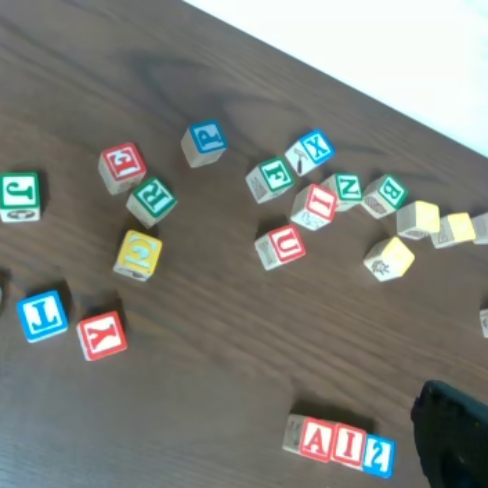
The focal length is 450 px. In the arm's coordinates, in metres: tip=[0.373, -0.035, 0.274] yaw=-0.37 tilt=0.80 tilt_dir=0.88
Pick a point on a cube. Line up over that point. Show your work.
Cube: pixel (202, 144)
Spot straight below the gripper: (79, 390)
Gap right in the image ≈ 0.087 m
Gap up in the image ≈ 0.211 m
Image right, in the arm's axes = (cos(yaw), sin(yaw)) = (cos(-0.37), sin(-0.37)) = (0.932, -0.362)
Image up, in the arm's axes = (-sin(yaw), cos(yaw)) = (0.362, 0.932)
Move = gap right * image right + gap up * image up = 0.087 * (0.932, -0.362) + 0.211 * (0.362, 0.932) = (0.157, 0.165) m
Goal = tip + move = (0.373, -0.035) + (0.157, 0.165) = (0.530, 0.130) m
Length of the move = sqrt(0.157^2 + 0.165^2) = 0.228 m
Lined up before moving (within 0.02 m)? 0.228 >= 0.02, so no
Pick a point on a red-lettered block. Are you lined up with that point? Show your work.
Red-lettered block: pixel (101, 332)
Spot straight below the gripper: (79, 390)
Gap right in the image ≈ 0.011 m
Gap up in the image ≈ 0.042 m
Image right, in the arm's axes = (cos(yaw), sin(yaw)) = (cos(-0.37), sin(-0.37)) = (0.932, -0.362)
Image up, in the arm's axes = (-sin(yaw), cos(yaw)) = (0.362, 0.932)
Move = gap right * image right + gap up * image up = 0.011 * (0.932, -0.362) + 0.042 * (0.362, 0.932) = (0.025, 0.035) m
Goal = tip + move = (0.373, -0.035) + (0.025, 0.035) = (0.398, 0.000) m
Length of the move = sqrt(0.025^2 + 0.035^2) = 0.043 m
Lined up (within 0.02 m)? 0.043 >= 0.02, so no
